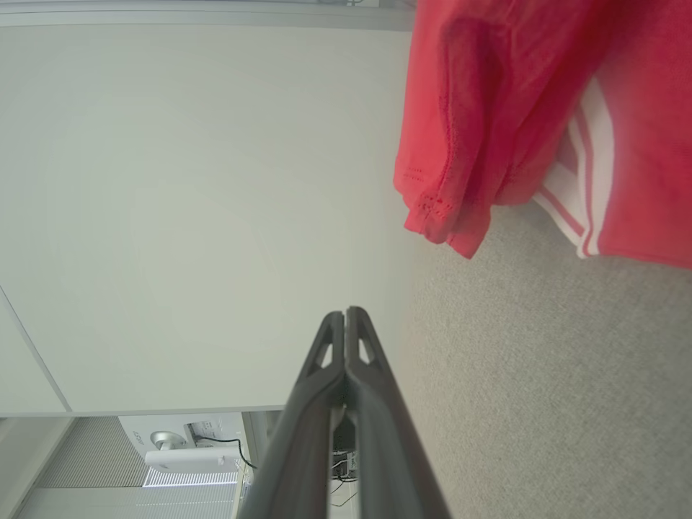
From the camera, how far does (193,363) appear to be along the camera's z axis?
3.001 ft

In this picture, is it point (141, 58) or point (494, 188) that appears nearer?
point (494, 188)

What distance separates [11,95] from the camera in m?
0.63

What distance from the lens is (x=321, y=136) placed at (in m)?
0.71

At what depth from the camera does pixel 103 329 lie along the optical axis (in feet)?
2.78

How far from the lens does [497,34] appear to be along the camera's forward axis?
4.70 inches

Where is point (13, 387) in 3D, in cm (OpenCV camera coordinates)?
(-90.1, 34.4, 89.6)

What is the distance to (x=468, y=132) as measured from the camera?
13.6 centimetres

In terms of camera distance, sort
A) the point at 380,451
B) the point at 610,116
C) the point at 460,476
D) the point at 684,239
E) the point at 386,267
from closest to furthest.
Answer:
1. the point at 380,451
2. the point at 684,239
3. the point at 610,116
4. the point at 460,476
5. the point at 386,267

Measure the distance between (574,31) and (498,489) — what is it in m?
0.27

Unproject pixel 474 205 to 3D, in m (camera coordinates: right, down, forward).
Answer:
(0.057, -0.024, 0.160)

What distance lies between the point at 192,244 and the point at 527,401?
0.74 metres

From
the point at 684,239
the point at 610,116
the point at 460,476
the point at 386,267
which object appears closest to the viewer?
the point at 684,239

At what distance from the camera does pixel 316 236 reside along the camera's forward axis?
0.80 meters

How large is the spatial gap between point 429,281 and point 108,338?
85.9 cm

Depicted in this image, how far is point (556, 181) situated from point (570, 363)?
8.9 centimetres

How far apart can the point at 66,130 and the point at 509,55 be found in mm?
806

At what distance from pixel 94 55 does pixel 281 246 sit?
471 millimetres

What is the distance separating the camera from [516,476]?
0.21m

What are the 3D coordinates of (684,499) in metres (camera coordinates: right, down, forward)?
(0.126, 0.088, 0.119)

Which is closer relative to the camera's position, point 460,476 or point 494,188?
point 494,188

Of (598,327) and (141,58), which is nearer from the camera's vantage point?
(598,327)

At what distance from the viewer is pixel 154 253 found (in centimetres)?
78.0
